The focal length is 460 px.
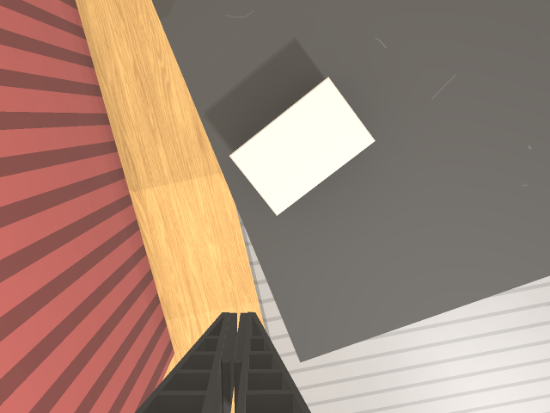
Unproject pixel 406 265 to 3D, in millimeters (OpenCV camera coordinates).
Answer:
(64, 29, 224)

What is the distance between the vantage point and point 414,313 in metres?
0.229

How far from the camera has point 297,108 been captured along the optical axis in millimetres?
189

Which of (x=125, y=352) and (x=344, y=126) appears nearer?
(x=344, y=126)

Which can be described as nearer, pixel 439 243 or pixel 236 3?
pixel 236 3

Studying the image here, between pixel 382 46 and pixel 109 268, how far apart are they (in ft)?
2.226

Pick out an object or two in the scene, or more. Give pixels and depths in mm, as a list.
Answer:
- block (302, 146): 192 mm

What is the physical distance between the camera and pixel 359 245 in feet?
0.731

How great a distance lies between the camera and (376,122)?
21.1cm

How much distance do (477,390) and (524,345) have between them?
0.110 ft

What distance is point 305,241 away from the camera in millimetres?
223

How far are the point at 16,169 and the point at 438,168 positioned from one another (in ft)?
1.753

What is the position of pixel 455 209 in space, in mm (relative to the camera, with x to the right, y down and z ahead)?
(86, 1, 219)

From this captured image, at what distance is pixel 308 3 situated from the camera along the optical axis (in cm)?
20.2

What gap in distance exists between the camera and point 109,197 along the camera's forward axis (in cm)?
83.4

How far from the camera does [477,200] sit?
21.8 centimetres

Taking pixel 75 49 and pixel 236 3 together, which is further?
pixel 75 49

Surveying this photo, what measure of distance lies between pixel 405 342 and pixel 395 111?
0.116m
